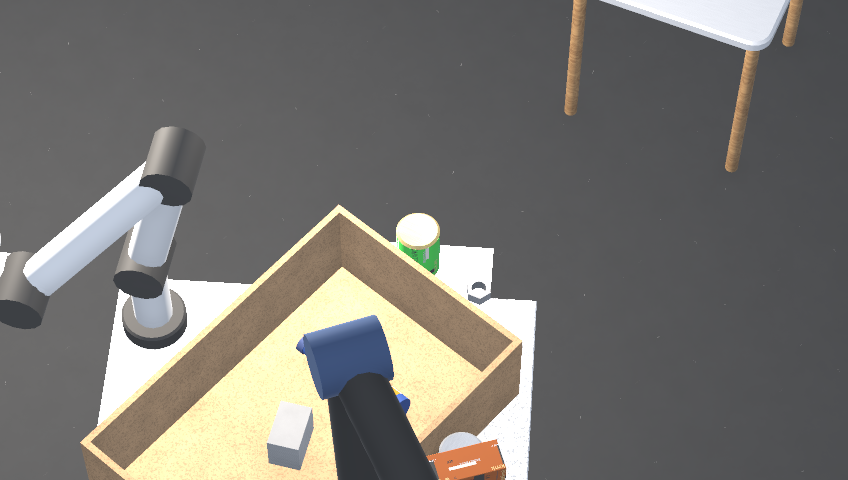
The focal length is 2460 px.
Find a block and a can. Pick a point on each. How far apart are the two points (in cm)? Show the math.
Block: at (290, 435), depth ≈ 396.9 cm
Can: at (420, 240), depth ≈ 413.1 cm
Difference in the image plane ≈ 37.8 cm
Depth difference = 413.1 − 396.9 = 16.2 cm
Distance = √(difference in the image plane² + depth difference²) = √(37.8² + 16.2²) = 41.1 cm
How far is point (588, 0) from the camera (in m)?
5.656
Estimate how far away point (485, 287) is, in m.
4.194
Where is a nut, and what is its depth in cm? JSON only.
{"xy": [478, 284], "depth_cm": 420.0}
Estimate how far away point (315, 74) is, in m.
5.537
